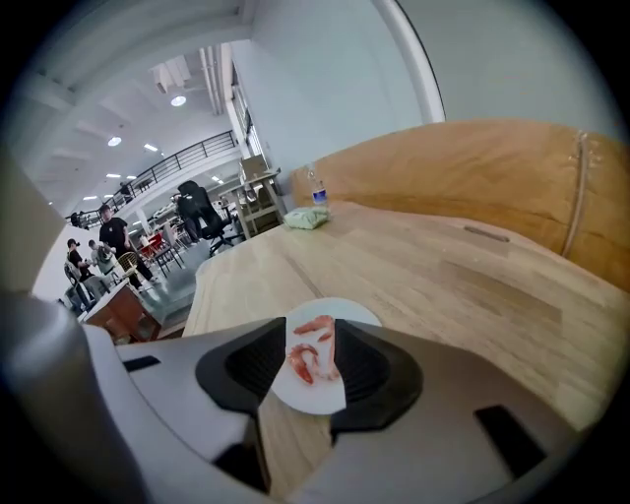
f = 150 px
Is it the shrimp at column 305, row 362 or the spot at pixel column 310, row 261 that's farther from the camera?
The spot at pixel column 310, row 261

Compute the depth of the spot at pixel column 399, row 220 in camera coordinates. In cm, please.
42.1 centimetres

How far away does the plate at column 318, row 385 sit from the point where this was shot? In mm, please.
133 millimetres

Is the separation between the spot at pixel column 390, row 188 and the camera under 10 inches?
No

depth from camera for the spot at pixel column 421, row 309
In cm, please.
17.5 centimetres

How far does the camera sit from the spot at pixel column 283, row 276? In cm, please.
34.9 centimetres

